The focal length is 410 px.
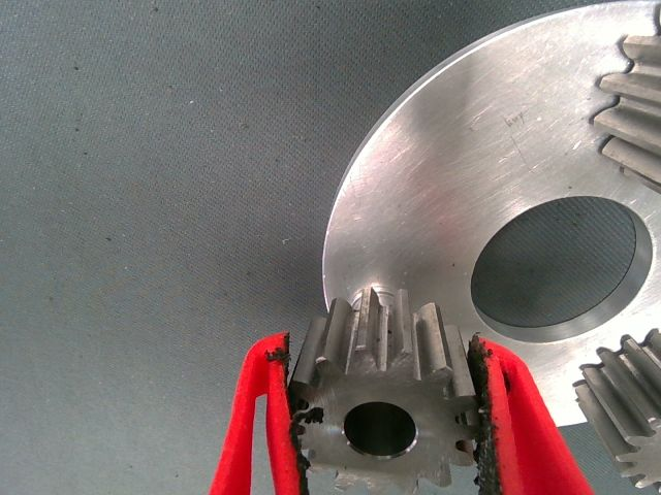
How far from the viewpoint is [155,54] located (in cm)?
9.8

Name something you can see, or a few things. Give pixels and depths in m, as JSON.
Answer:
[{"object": "gear", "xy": [385, 407], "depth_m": 0.086}]

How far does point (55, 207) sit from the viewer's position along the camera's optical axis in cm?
12.0

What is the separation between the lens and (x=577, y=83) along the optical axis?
92 mm

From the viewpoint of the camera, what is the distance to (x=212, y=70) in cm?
10.0

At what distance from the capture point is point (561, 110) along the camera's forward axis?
3.76 inches

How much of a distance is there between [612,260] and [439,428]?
0.082m

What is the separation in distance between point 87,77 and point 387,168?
80 mm

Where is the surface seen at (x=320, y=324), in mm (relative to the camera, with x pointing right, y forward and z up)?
(-4, 92, -16)

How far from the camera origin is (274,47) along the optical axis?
97 mm

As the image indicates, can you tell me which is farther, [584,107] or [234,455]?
[584,107]

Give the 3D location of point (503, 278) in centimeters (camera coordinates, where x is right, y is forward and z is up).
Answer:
(5.2, 12.6, -0.8)

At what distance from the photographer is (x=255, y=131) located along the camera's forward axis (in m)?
0.107

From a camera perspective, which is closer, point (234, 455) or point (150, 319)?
point (234, 455)

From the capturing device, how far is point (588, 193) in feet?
0.351

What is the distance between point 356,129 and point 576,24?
2.10 inches

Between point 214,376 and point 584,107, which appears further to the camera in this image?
point 214,376

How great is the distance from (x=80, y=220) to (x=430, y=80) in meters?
0.108
